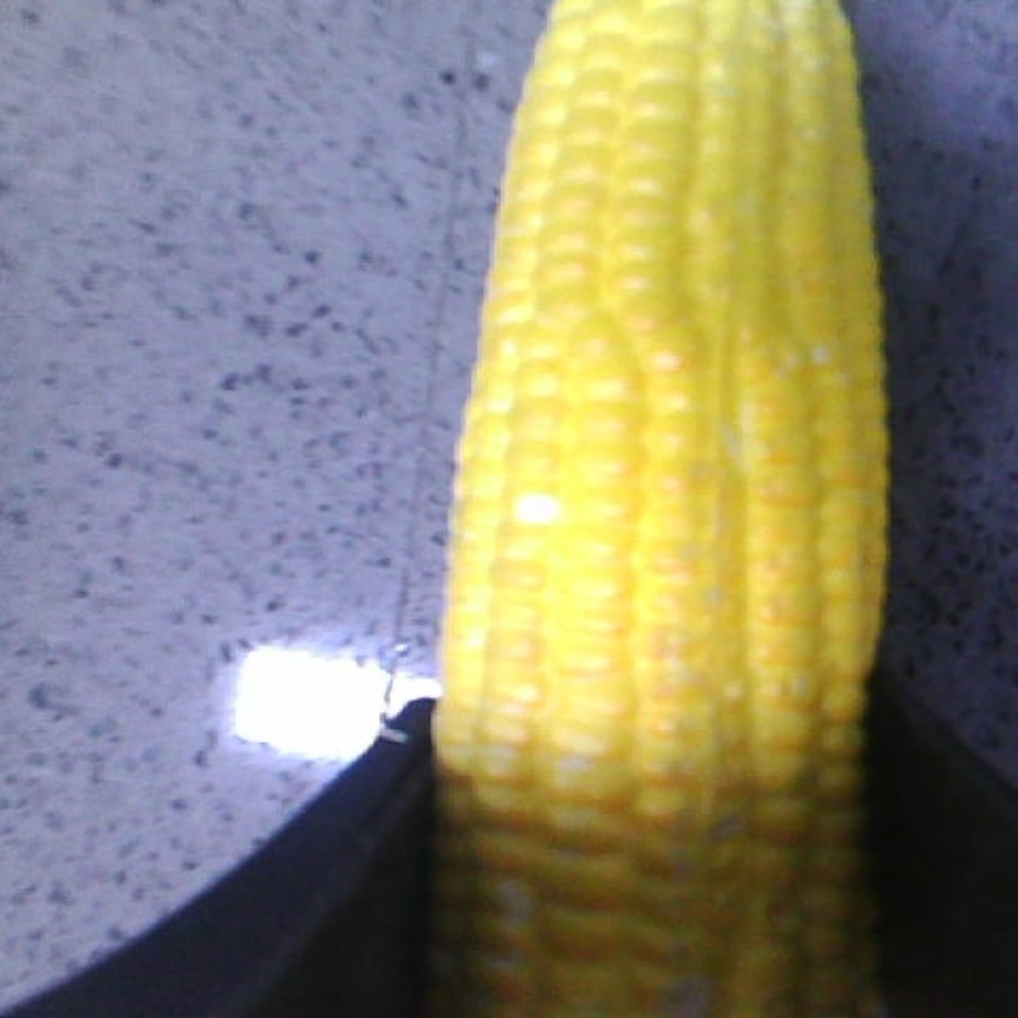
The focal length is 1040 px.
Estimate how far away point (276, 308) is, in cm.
16.1
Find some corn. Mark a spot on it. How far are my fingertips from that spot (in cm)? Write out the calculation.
Where the fingertips would meet: at (664, 771), depth ≈ 11.7 cm
Corn: at (660, 626), depth ≈ 9.2 cm
Forward = object depth − fingertip depth = 9.2 − 11.7 = -2.5 cm
Right of the fingertips ≈ -0.1 cm
Down from the fingertips ≈ -1.9 cm
Straight-line distance = √(forward² + right² + down²) = √((-2.5)² + (-0.1)² + (-1.9)²) = 3.1 cm
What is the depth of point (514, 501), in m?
0.099
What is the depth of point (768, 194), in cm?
10.2
